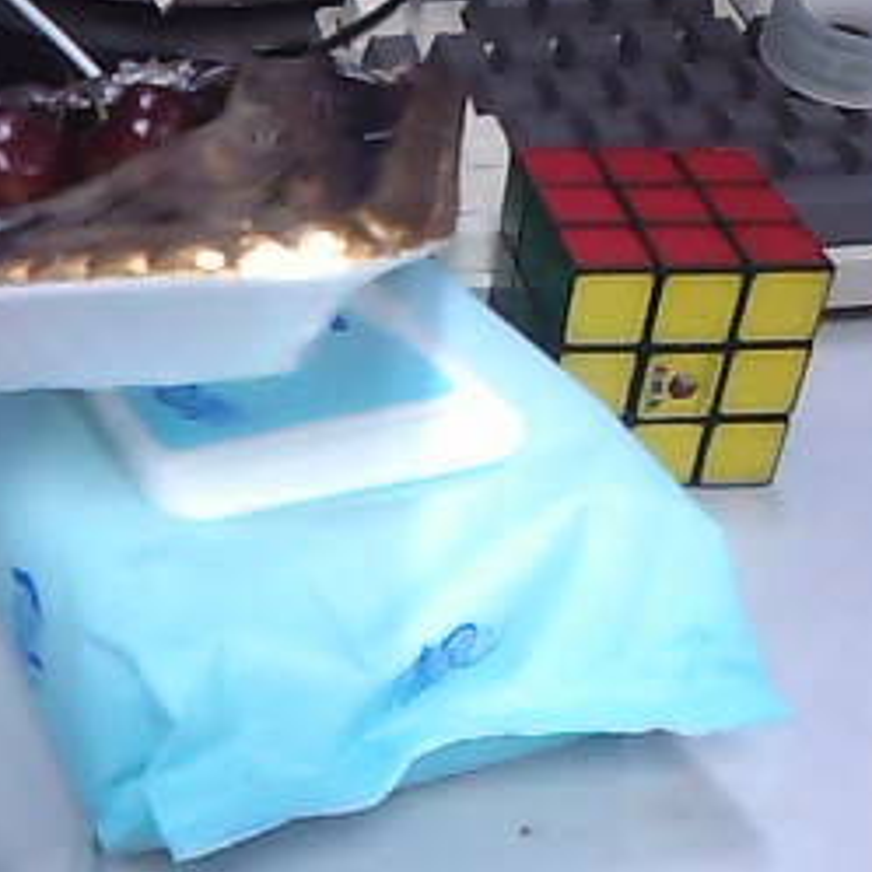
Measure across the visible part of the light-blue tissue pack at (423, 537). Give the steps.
True span ≈ 11.4 cm
Opposite edges: (19, 649), (660, 472)
Span in the image = √((660 - 19)² + (649 - 472)²) = 665 px
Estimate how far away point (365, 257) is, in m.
0.213
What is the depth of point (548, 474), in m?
0.278
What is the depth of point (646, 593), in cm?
26.6
